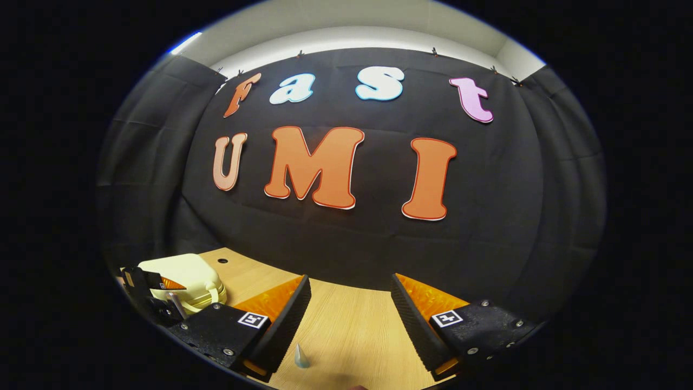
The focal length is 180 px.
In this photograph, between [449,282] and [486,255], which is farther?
[449,282]

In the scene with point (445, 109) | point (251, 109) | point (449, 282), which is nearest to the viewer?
point (445, 109)

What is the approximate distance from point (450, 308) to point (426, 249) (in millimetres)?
500

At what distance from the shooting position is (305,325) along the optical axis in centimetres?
35.6

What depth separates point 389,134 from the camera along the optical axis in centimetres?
50.3

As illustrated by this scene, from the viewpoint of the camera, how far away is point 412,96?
1.562 feet

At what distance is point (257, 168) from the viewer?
0.60 metres

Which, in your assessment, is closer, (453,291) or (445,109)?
(445,109)

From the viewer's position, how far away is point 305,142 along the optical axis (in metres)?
0.55

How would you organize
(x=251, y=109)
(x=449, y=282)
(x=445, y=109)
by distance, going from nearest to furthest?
(x=445, y=109) → (x=449, y=282) → (x=251, y=109)

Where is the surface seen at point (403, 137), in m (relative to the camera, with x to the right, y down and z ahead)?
(0.167, -0.226, 0.496)

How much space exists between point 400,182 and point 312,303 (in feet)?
1.75

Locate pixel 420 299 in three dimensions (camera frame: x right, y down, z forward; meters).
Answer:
(0.049, 0.078, 0.095)

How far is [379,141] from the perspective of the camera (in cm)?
51.0

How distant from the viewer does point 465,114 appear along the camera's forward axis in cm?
44.1

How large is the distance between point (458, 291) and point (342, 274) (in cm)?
49.5

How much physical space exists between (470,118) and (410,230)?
1.653 feet

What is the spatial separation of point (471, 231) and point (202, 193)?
1242mm

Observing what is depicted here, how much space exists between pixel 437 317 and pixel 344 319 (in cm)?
48.6

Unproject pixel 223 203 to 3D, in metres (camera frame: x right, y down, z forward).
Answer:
(-0.589, 0.014, 0.657)

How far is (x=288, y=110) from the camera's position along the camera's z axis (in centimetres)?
57.2

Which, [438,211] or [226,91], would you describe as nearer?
[438,211]

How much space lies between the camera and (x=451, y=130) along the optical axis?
0.46 m
